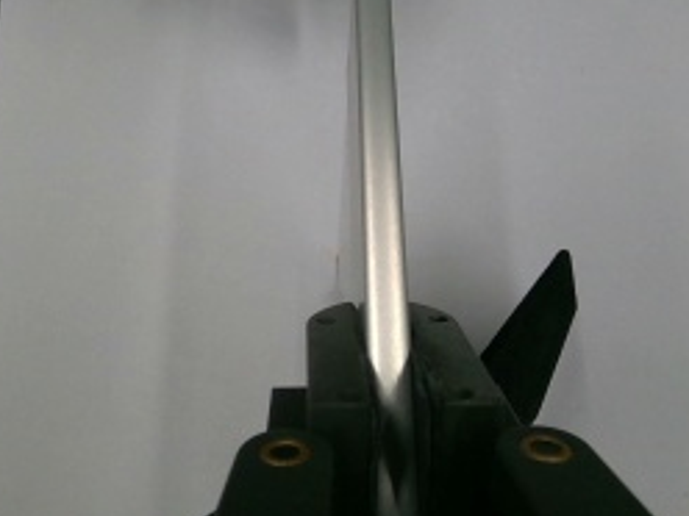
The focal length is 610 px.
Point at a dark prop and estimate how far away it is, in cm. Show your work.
Pixel: (540, 323)
Endpoints: (505, 322), (563, 343)
Span in the image = √((563 - 505)² + (343 - 322)²) = 62 px
Physical span ≈ 2.5 cm
Depth = focal length · physical span / span in the image = 610 · 2.5 / 62 = 24.6 cm
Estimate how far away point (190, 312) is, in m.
0.263
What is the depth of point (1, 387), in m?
0.258
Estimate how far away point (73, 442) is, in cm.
25.2
